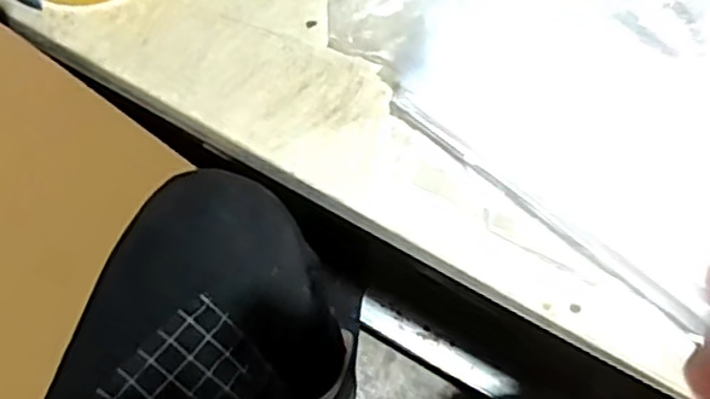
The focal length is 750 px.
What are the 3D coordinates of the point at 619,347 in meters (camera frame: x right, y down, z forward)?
(0.155, 0.087, 0.460)

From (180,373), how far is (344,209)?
143 mm

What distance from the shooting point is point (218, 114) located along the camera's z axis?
0.495m

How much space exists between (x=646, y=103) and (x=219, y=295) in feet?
1.017

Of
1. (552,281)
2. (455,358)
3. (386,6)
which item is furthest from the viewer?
(455,358)

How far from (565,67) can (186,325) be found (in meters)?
0.307

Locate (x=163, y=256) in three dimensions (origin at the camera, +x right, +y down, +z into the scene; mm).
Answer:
(-116, 34, 447)

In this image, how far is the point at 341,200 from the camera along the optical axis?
0.480 meters

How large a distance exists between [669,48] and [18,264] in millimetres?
456

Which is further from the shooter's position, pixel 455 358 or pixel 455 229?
pixel 455 358

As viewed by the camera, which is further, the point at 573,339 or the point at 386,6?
the point at 386,6

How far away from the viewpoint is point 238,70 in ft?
1.658

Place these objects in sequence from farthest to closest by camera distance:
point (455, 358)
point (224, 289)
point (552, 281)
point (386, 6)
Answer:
point (455, 358) > point (386, 6) > point (552, 281) > point (224, 289)

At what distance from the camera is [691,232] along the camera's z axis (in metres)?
0.481

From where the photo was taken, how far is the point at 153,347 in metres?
0.409

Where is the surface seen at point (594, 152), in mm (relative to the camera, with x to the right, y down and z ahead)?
(156, -31, 506)

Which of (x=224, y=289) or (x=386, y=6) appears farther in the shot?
(x=386, y=6)

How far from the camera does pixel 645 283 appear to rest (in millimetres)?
466

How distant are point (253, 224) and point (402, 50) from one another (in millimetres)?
156

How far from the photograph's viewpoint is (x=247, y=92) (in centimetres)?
50.1

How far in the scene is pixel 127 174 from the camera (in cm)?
56.6

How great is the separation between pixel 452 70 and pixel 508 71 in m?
0.040

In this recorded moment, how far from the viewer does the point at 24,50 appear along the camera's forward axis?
1.592ft
